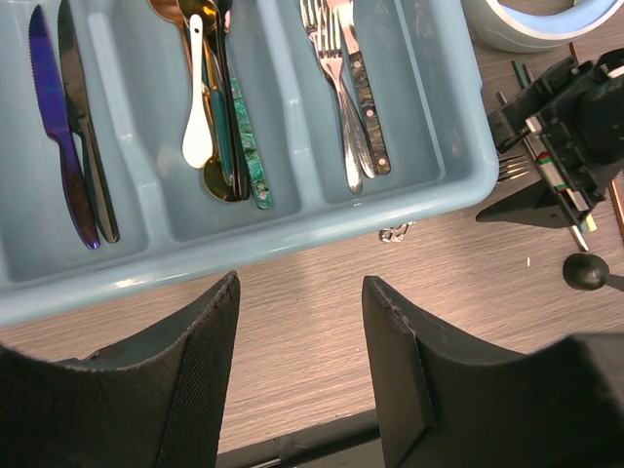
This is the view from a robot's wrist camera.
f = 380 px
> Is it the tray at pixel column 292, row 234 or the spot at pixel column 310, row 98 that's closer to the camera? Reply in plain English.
Of the two, the tray at pixel column 292, row 234 and the spot at pixel column 310, row 98, the one nearest the camera is the tray at pixel column 292, row 234.
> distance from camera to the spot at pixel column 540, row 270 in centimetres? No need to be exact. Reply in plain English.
The spot at pixel column 540, row 270 has a depth from the camera of 38 cm.
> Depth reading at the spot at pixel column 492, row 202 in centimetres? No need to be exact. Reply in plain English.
The spot at pixel column 492, row 202 has a depth from the camera of 38 cm.
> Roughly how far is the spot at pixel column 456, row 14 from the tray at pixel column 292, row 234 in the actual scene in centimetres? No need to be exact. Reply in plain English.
The actual distance between the spot at pixel column 456, row 14 and the tray at pixel column 292, row 234 is close to 20 cm.
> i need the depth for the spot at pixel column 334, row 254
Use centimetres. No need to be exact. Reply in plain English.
In camera coordinates, the spot at pixel column 334, row 254 has a depth of 36 cm.
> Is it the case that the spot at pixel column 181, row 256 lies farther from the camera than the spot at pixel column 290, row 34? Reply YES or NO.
NO
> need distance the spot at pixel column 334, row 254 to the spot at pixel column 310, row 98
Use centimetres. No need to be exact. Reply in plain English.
A straight line from the spot at pixel column 334, row 254 to the spot at pixel column 310, row 98 would be 15 cm long.
